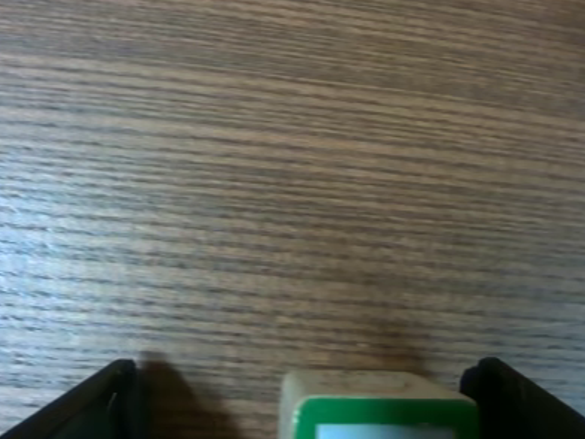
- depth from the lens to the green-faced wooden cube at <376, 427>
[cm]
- 7.4 cm.
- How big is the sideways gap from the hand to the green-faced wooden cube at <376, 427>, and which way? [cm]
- 1.1 cm right.
